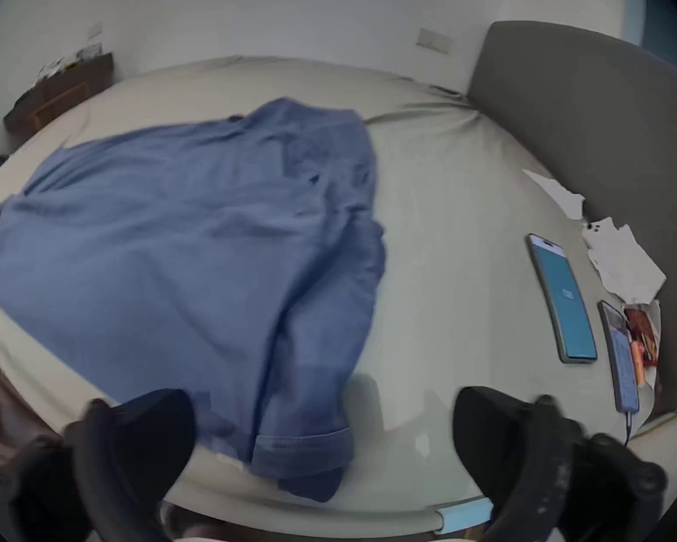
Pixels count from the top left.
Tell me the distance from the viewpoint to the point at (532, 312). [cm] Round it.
19 centimetres

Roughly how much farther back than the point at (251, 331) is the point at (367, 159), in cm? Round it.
9 centimetres

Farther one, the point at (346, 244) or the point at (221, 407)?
The point at (346, 244)

